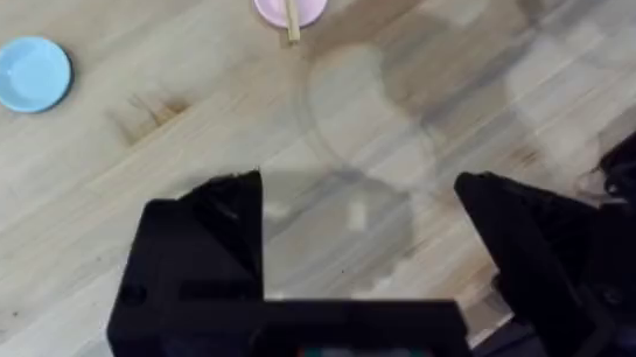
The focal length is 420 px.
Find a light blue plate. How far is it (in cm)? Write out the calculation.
Pixel: (32, 70)
Opposite edges: (31, 37), (31, 112)
Size in the image = 112 − 37 = 75 px
True size ≈ 7.8 cm
Distance = focal length × true size / size in the image = 420 × 7.8 / 75 = 43.7 cm
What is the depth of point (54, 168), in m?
0.426
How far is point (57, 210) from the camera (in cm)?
42.0
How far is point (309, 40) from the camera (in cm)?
45.3
